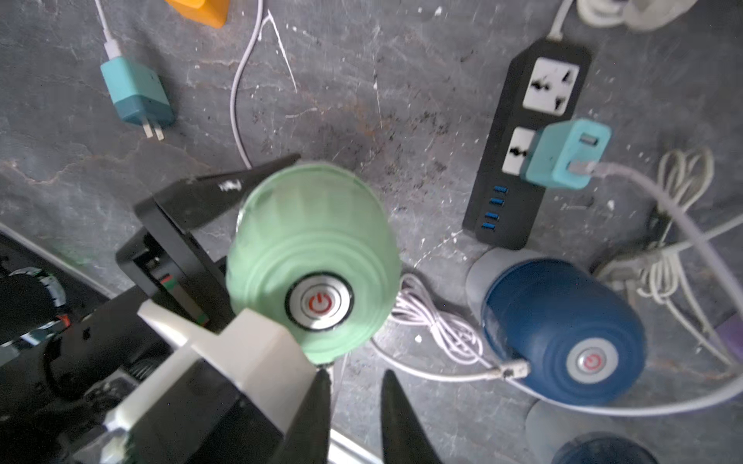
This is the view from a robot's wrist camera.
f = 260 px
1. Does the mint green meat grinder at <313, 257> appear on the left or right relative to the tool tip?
Left, no doubt.
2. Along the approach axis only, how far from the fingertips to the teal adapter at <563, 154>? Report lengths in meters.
It's 0.118 meters.
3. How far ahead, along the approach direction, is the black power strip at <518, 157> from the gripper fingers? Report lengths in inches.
6.4 inches forward.
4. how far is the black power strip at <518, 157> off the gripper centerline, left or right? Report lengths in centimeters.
My estimate is 13.4 centimeters right.
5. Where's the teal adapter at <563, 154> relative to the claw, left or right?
I'd say right.
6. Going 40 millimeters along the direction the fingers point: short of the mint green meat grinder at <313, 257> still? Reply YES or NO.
NO
